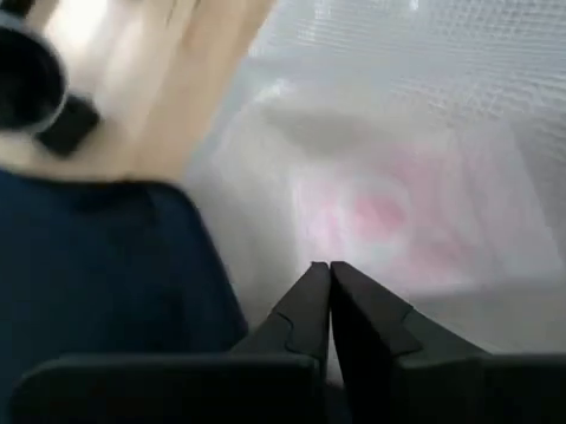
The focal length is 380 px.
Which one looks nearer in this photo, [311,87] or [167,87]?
[311,87]

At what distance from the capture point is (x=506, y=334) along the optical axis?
134 millimetres

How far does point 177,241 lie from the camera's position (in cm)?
18.8

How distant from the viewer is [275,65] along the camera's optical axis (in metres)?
0.22

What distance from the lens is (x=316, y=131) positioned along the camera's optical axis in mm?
197

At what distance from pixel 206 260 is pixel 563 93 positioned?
0.17m

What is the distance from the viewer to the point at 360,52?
0.21 m

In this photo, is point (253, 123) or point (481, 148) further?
point (253, 123)

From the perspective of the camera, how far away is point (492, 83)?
17.3 cm

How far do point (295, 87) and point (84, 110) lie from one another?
5.48 inches

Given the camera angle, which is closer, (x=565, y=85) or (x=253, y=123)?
(x=565, y=85)

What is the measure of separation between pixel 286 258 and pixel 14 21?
0.589 feet

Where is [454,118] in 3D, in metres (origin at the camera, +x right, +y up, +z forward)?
(0.080, 0.044, 0.176)

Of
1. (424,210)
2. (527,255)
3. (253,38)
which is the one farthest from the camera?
(253,38)

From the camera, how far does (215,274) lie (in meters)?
0.18

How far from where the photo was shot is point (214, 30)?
260 mm

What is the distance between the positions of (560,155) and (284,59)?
0.15 metres

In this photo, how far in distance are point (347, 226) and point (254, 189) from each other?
5.3 cm

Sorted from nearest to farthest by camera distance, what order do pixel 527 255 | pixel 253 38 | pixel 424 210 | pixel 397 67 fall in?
pixel 527 255, pixel 424 210, pixel 397 67, pixel 253 38

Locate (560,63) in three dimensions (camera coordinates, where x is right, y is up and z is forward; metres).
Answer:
(0.122, 0.065, 0.162)

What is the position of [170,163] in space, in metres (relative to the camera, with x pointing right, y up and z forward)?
(-0.064, 0.028, 0.223)

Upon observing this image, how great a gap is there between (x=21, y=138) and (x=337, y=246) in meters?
0.25

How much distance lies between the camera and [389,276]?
0.515ft
